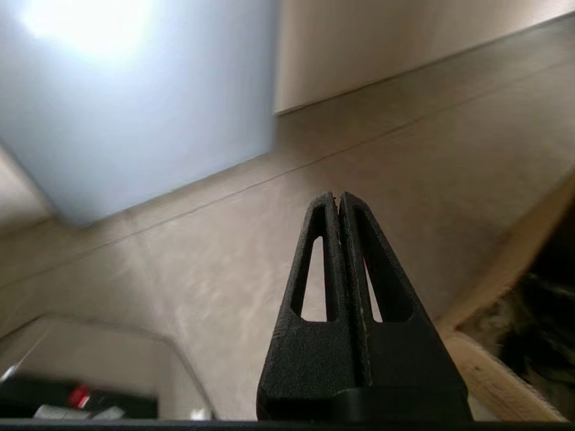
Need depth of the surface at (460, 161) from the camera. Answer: 52.1 inches.
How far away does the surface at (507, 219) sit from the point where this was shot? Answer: 47.9 inches.
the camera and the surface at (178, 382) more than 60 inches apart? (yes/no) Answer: No.
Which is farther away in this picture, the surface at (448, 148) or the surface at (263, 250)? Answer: The surface at (448, 148).
